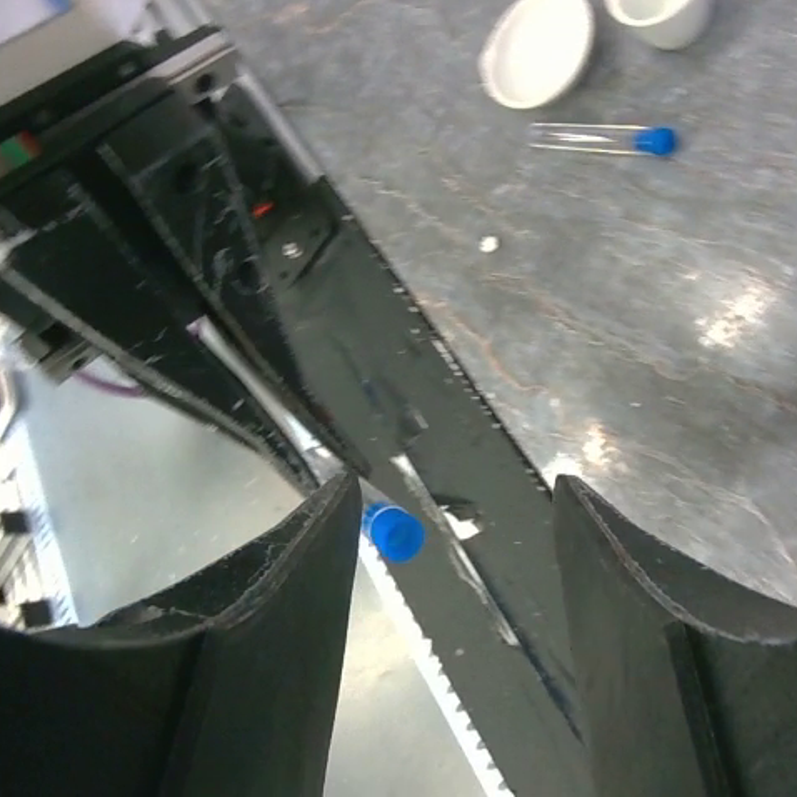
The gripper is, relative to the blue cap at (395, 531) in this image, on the right.
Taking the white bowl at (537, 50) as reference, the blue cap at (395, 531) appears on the left side in the photo.
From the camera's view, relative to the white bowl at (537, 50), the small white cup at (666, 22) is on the right.
